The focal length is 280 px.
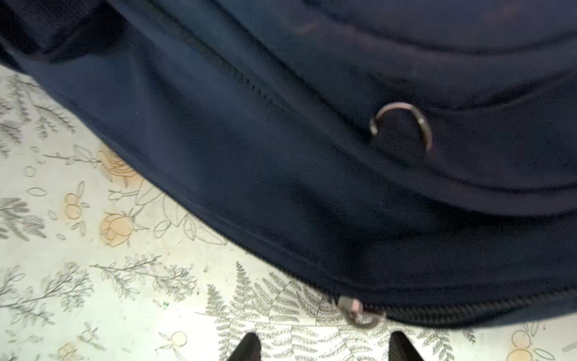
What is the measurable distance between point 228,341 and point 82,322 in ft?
0.270

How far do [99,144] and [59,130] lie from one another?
0.024 meters

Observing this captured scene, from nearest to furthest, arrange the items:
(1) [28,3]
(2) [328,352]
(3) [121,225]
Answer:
(1) [28,3] → (2) [328,352] → (3) [121,225]

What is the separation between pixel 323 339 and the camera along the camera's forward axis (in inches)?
5.72

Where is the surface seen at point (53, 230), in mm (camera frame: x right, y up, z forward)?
(-128, -26, 174)

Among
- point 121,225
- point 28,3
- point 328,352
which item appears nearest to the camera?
point 28,3

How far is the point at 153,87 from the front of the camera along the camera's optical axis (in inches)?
4.99

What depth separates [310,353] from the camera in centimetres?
14.6

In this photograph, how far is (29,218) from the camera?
17.6 centimetres

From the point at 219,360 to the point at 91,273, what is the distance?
0.274 ft

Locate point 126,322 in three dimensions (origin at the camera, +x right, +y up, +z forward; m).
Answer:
(-0.087, -0.073, 0.165)

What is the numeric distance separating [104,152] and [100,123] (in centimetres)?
3.0

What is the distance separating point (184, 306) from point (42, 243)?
0.086m

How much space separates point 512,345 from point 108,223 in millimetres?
223

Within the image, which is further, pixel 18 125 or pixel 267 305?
pixel 18 125

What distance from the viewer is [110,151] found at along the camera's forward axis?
169 millimetres

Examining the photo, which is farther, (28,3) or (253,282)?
(253,282)

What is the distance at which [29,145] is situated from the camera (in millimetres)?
177

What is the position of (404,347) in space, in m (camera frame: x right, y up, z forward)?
(0.034, -0.045, 0.076)

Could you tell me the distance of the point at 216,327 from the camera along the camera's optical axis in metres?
0.156

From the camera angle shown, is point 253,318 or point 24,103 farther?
point 24,103

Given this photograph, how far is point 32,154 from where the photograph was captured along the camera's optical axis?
17.7 centimetres

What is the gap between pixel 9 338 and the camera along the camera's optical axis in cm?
17.7
